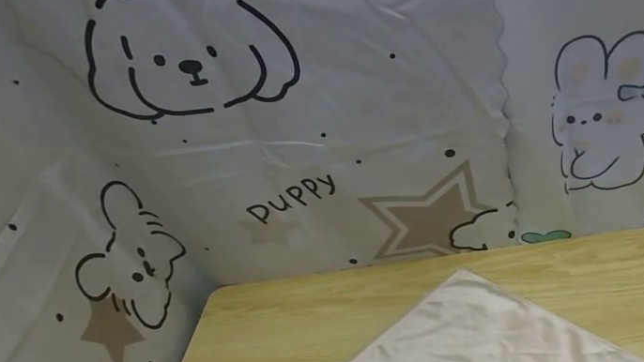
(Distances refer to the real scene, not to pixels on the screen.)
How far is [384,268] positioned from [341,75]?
14.38 inches

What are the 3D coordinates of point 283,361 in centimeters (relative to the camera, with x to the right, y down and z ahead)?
(-5.5, 28.2, 65.8)

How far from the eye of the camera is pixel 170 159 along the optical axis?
2.181 ft

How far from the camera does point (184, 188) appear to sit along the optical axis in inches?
27.69

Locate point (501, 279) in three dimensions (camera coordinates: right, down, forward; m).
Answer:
(0.265, 0.162, 0.651)

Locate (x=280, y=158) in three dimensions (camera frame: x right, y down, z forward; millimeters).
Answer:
(-51, -31, 635)

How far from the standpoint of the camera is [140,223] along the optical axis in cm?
76.8

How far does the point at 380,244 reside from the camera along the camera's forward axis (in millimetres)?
724

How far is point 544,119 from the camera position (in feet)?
1.816

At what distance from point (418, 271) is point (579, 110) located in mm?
359

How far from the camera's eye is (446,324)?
2.022ft

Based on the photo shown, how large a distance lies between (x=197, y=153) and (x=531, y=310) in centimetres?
50.0

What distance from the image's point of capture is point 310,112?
58.7 cm

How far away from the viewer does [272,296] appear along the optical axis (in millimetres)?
780

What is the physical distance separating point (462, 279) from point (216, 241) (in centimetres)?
38.6

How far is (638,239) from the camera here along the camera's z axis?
631 millimetres

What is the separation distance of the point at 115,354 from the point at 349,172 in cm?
39.2
